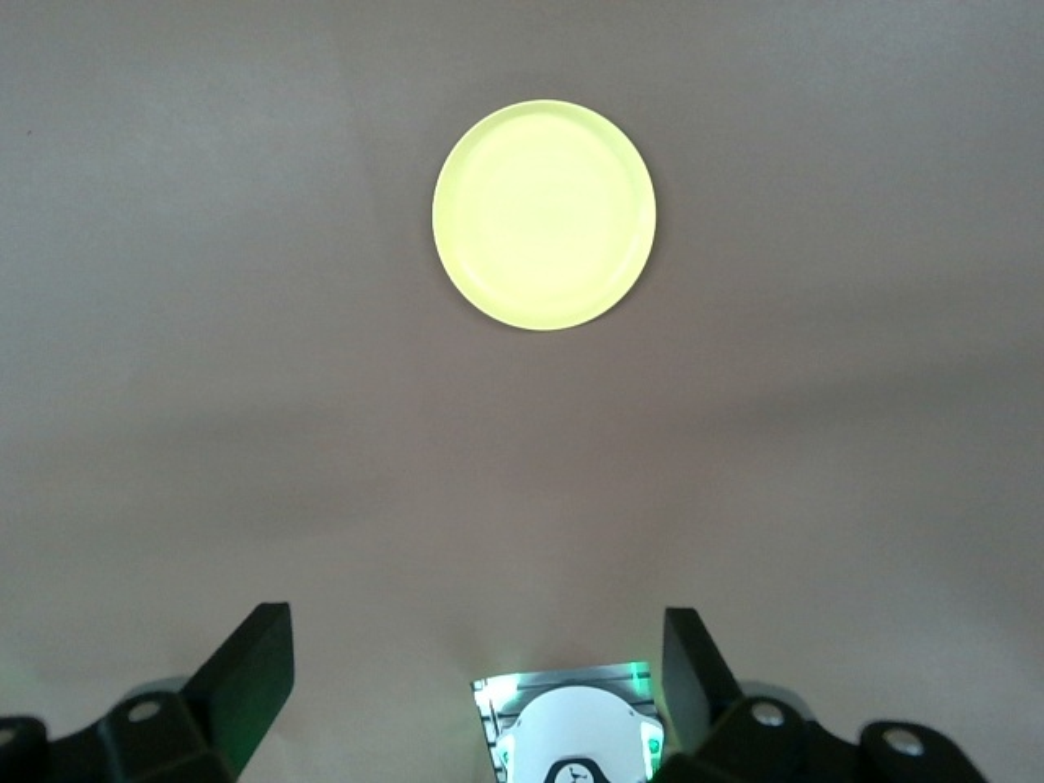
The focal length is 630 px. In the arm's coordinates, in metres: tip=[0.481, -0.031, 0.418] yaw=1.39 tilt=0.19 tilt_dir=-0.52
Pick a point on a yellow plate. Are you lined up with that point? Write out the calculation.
Yellow plate: pixel (544, 214)
Where the gripper would land: (538, 325)
Offset right in the picture ~ 0.005 m
Offset up in the picture ~ 0.094 m
Picture right, in the arm's axes = (cos(yaw), sin(yaw)) = (cos(1.39), sin(1.39)) = (0.180, 0.984)
Picture up, in the arm's axes = (-sin(yaw), cos(yaw)) = (-0.984, 0.180)
Move = offset right * picture right + offset up * picture up = 0.005 * (0.180, 0.984) + 0.094 * (-0.984, 0.180) = (-0.092, 0.022) m
Target = tip + move = (0.481, -0.031) + (-0.092, 0.022) = (0.389, -0.009) m
Length of the move = sqrt((-0.092)**2 + 0.022**2) = 0.095 m
Lined up (within 0.02 m)? 0.095 >= 0.02, so no
